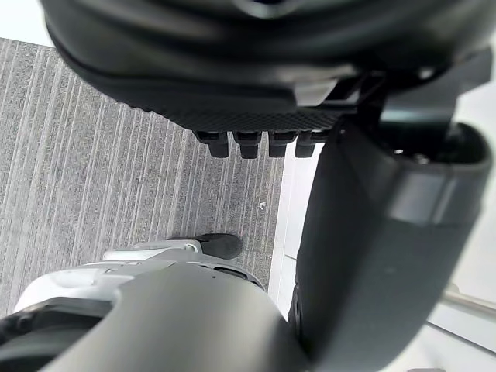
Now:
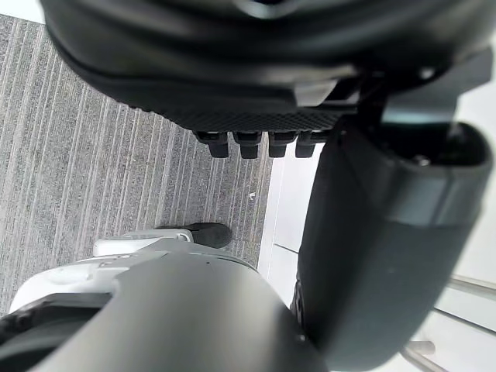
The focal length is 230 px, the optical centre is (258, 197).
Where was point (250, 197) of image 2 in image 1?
[260, 206]
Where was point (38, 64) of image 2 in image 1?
[59, 87]
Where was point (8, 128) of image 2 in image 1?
[32, 147]
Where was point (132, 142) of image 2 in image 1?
[145, 156]
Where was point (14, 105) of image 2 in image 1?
[37, 126]
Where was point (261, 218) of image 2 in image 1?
[272, 228]
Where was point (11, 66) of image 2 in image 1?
[35, 89]
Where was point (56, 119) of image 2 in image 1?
[75, 137]
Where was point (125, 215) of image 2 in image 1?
[139, 226]
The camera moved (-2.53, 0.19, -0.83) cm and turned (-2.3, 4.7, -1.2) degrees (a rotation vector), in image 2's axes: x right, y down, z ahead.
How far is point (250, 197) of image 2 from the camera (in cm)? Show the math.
In image 1: (260, 206)
Lens distortion: small
With the camera's turn undone = (260, 206) rotated by (2.3, -4.7, 1.2) degrees = (241, 197)
Shift in x = 241 - 250 = -9 px, too small to triangulate
Estimated depth ≈ 67.4 cm
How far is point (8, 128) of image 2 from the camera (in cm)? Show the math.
In image 1: (32, 147)
Lens distortion: too large to triangulate
Estimated depth ≈ 52.1 cm
